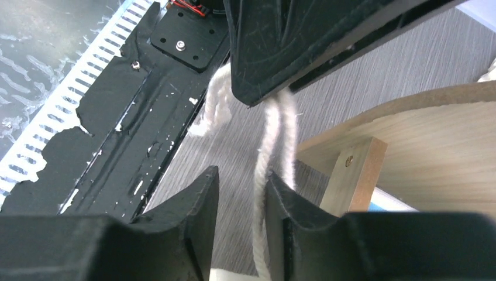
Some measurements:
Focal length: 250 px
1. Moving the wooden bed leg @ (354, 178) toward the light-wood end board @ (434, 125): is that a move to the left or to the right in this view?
right
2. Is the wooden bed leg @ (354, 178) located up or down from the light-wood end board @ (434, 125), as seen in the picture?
down
